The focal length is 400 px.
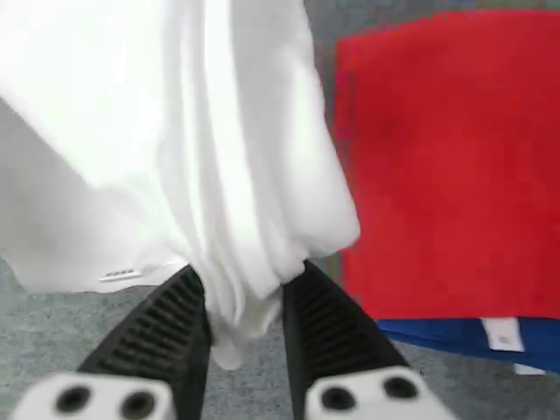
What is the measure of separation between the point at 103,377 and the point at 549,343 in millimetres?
194

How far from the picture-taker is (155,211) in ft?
0.333

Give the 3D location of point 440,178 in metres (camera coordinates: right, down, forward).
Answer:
(0.080, -0.013, 0.194)

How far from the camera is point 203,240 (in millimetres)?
101

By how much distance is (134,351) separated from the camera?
86 mm

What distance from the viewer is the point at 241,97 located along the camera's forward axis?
0.090 metres

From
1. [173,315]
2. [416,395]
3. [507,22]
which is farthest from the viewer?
[507,22]

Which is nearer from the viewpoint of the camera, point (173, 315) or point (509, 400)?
point (173, 315)

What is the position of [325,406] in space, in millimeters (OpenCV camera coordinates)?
(9, 37, 74)

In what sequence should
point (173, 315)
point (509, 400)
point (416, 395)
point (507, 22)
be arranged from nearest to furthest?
point (416, 395) < point (173, 315) < point (507, 22) < point (509, 400)

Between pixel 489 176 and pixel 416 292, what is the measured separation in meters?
0.065

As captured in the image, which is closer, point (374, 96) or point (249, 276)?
point (249, 276)

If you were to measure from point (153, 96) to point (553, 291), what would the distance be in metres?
0.196

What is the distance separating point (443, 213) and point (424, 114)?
0.049m

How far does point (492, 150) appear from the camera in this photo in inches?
7.45

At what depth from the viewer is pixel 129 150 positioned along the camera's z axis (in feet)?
0.316

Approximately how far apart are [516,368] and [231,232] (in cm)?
24.1

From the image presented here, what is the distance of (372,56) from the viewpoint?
203 mm

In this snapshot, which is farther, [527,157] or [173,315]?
[527,157]

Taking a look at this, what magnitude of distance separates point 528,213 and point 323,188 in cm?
13.6

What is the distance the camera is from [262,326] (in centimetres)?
12.0

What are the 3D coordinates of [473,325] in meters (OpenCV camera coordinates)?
(0.094, 0.057, 0.190)

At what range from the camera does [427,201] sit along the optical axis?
7.65 inches
